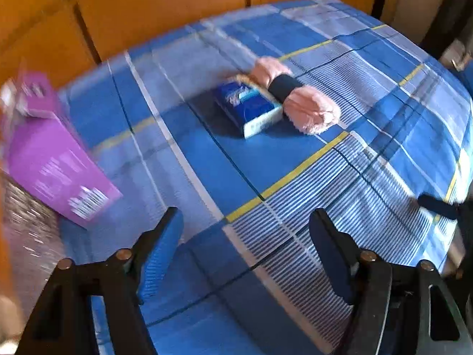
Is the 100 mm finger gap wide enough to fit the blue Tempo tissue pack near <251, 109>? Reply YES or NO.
YES
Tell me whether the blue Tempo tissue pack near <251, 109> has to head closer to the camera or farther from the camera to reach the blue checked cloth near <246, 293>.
closer
